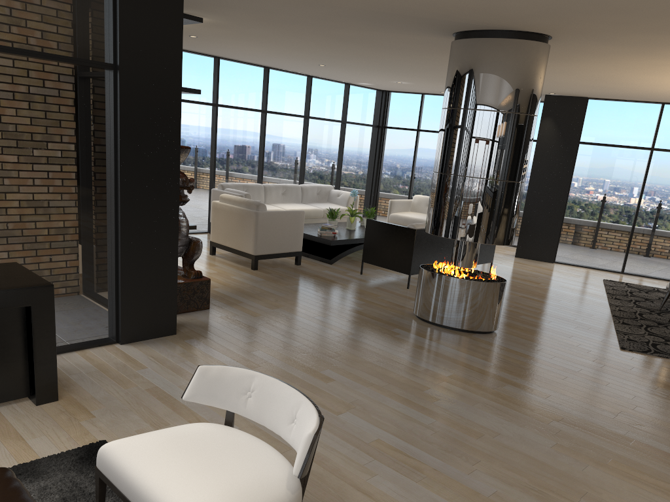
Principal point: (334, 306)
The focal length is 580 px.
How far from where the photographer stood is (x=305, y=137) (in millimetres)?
10575

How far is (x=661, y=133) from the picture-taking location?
9071 mm

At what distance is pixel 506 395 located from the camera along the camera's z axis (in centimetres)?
429

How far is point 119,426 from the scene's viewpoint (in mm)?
3322

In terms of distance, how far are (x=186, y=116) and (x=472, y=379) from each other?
6.45 m

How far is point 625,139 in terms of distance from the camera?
9.28 m

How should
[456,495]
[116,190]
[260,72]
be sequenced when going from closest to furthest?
[456,495], [116,190], [260,72]

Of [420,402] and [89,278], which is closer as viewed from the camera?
[420,402]

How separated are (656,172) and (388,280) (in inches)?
200

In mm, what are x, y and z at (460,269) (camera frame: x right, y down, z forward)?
(1226, -357, 5623)

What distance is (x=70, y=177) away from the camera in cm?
401

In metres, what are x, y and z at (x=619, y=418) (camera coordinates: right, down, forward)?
(2.02, 0.80, 4.10)

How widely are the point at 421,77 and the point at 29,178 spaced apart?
21.8ft

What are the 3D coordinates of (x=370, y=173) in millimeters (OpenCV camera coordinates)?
(749, -2792, 12137)

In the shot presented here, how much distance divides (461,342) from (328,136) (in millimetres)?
6774

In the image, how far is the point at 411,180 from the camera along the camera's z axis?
11.9 m

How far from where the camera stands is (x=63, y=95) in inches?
151

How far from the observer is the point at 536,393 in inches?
173

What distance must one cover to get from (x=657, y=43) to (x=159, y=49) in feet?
13.3

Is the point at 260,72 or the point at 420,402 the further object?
the point at 260,72

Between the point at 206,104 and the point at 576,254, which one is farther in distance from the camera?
the point at 576,254

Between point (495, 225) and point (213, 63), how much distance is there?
5.73 meters

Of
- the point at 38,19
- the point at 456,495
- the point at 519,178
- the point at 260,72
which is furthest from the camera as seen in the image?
the point at 260,72
